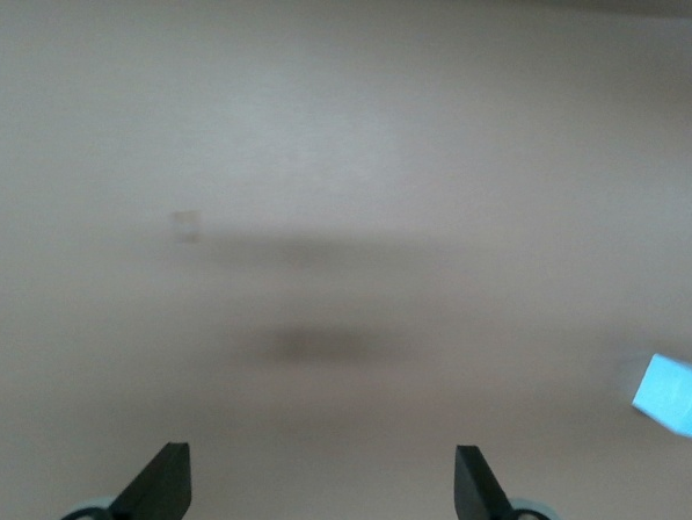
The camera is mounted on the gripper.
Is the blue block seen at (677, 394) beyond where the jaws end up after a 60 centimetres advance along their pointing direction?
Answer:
No
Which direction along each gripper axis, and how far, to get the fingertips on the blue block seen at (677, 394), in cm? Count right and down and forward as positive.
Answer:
(33.8, 7.4, 28.0)
